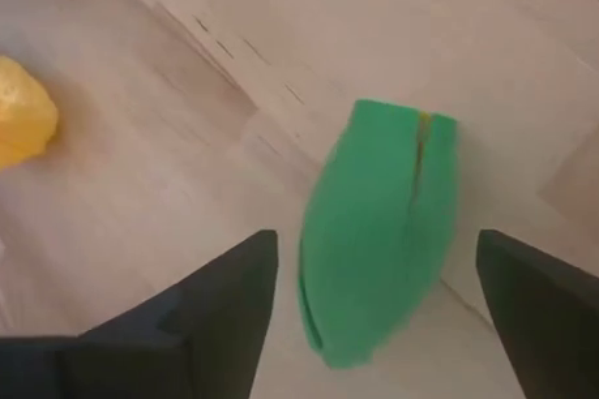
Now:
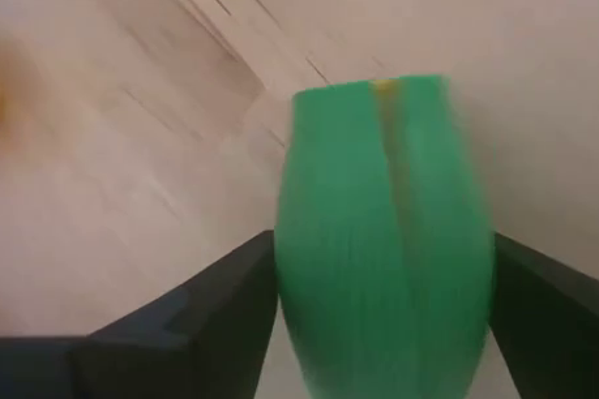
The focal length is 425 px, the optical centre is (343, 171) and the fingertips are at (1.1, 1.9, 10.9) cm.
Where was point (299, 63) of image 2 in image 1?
[282, 90]
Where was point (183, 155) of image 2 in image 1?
[202, 161]
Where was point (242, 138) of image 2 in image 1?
[242, 146]
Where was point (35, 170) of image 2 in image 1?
[92, 178]
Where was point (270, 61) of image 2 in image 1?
[261, 90]
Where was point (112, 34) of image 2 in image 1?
[144, 72]
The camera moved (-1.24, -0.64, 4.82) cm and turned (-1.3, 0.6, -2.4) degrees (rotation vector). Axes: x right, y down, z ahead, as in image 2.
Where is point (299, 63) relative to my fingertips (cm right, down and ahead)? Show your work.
Same point in image 1: (282, 90)
Lens distortion: small
With the camera's turn undone = (282, 90) rotated by (1.3, -0.6, 2.4) degrees = (281, 77)
Parallax in x = 281 - 299 = -18 px
Pixels from centre = 281 - 343 = -62 px
Depth = (focal length * move right - pixels from centre * move ahead) / parallax = (425 * (-1.24) - (-62) * 4.82) / (-18) = (-527 - (-298.84)) / (-18) = -228.16 / (-18) = 12.7 cm
Right of the camera = (x - centre x) * depth / focal length = (299 - 343) * 12.7 / 425 = -1.3 cm
Down from the camera = (y - centre y) * depth / focal length = (63 - 171) * 12.7 / 425 = -3.2 cm
Offset = (right, down, depth) - fingertips = (-1.3, -3.2, 12.7) - (1.1, 1.9, 10.9) = (-2.4, -5.1, 1.8) cm
Is that point where the fingertips would close? no
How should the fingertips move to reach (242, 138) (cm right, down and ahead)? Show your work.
Same point in image 1: (242, 146)
Lens distortion: small
With the camera's turn undone = (242, 146) rotated by (1.3, -0.6, 2.4) degrees = (238, 132)
Parallax in y = 132 - 138 = -6 px, too small to triangulate
Depth by eye: about 13.2 cm
Right of the camera = (x - centre x) * depth / focal length = (242 - 343) * 13.2 / 425 = -3.1 cm
Down from the camera = (y - centre y) * depth / focal length = (138 - 171) * 13.2 / 425 = -1.0 cm
Offset = (right, down, depth) - fingertips = (-3.1, -1.0, 13.2) - (1.1, 1.9, 10.9) = (-4.2, -2.9, 2.3) cm
Is that point where the fingertips would close? no
